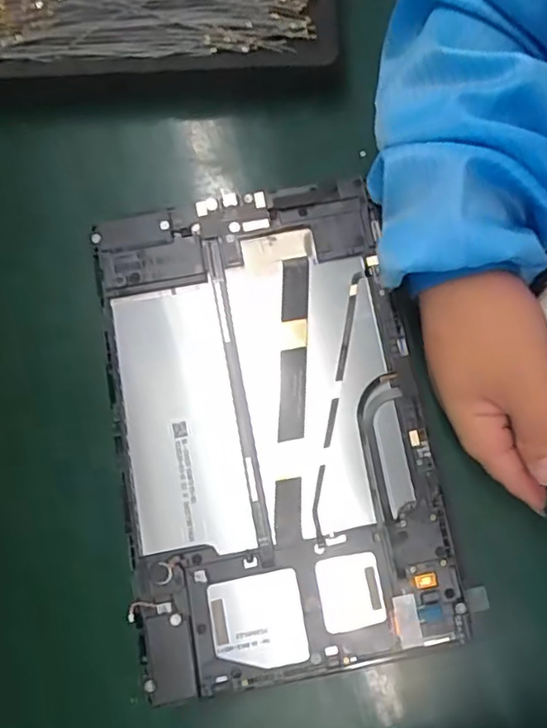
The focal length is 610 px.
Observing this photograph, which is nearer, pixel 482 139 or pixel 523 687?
pixel 482 139

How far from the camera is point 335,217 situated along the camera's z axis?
0.32m

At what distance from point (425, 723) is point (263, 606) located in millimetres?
116

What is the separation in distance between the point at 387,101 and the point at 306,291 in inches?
4.00

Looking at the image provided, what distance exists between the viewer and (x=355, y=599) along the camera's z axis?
10.79 inches

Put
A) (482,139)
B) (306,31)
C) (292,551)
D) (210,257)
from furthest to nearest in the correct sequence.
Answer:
(306,31)
(210,257)
(292,551)
(482,139)

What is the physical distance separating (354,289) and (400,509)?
115 mm

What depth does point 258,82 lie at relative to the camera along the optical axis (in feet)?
1.21

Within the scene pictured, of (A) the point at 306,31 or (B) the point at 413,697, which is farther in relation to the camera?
(A) the point at 306,31

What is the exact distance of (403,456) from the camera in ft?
0.94

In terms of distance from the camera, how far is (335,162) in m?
0.37

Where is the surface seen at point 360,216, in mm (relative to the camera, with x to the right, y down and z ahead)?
(48, -77, 322)

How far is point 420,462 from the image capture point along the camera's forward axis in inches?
11.24

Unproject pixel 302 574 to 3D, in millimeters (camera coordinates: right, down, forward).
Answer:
(15, 100, 280)

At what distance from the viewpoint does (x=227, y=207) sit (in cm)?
33.1

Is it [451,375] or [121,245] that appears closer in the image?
[451,375]

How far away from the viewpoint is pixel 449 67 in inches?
10.69

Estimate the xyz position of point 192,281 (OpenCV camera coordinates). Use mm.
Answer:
(-40, -41, 326)

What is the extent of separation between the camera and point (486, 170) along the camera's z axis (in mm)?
248

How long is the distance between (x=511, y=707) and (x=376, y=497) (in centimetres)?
13.5

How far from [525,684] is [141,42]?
16.48 inches

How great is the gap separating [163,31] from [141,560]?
0.984ft

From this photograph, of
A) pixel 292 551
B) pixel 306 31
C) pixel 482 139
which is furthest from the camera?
pixel 306 31
